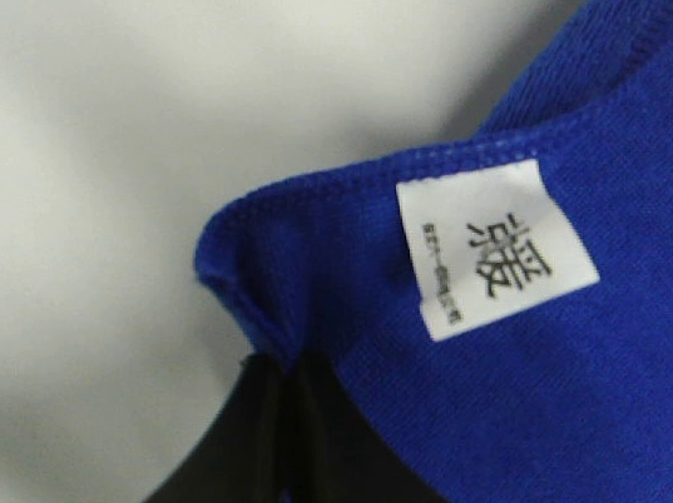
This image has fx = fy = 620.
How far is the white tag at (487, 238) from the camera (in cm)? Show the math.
Physical size: about 4.0 cm
Endpoints: (412, 265), (561, 212)
Size in pixels = sqrt((561 - 412)^2 + (265 - 212)^2) = 158 px
Distance from the camera = focal length * physical size / size in pixels = 620 * 4.0 / 158 = 15.7 cm
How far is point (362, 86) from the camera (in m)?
0.168
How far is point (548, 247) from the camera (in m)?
0.152
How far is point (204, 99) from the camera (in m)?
0.165
